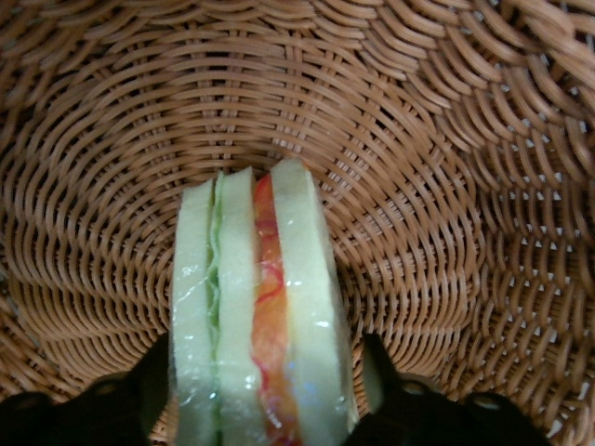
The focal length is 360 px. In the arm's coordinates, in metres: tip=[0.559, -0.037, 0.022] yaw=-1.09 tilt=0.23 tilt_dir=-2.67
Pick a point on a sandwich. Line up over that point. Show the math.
Sandwich: pixel (261, 361)
Where the gripper would land: (274, 333)
Offset right in the image: about 0.001 m
Offset up in the image: about 0.041 m (measured in the arm's xy plane; from this camera angle, the point appears below the landing spot)
Image right, in the arm's axes = (cos(yaw), sin(yaw)) = (cos(-1.09), sin(-1.09)) = (0.462, -0.887)
Image up, in the arm's axes = (-sin(yaw), cos(yaw)) = (0.887, 0.462)
Move = offset right * image right + offset up * image up = 0.001 * (0.462, -0.887) + 0.041 * (0.887, 0.462) = (0.037, 0.018) m
Goal = tip + move = (0.559, -0.037) + (0.037, 0.018) = (0.596, -0.019) m
Distance to move = sqrt(0.037^2 + 0.018^2) = 0.041 m
Lined up to begin with (within 0.02 m)? 0.041 >= 0.02, so no
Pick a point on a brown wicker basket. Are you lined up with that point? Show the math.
Brown wicker basket: pixel (439, 116)
Where the gripper would land: (274, 333)
Offset right in the image: about 0.063 m
Offset up in the image: about 0.098 m
Image right, in the arm's axes = (cos(yaw), sin(yaw)) = (cos(-1.09), sin(-1.09)) = (0.462, -0.887)
Image up, in the arm's axes = (-sin(yaw), cos(yaw)) = (0.887, 0.462)
Move = offset right * image right + offset up * image up = 0.063 * (0.462, -0.887) + 0.098 * (0.887, 0.462) = (0.116, -0.011) m
Goal = tip + move = (0.559, -0.037) + (0.116, -0.011) = (0.675, -0.048) m
Distance to move = sqrt(0.116^2 + (-0.011)^2) = 0.117 m
Lined up (within 0.02 m)? 0.117 >= 0.02, so no
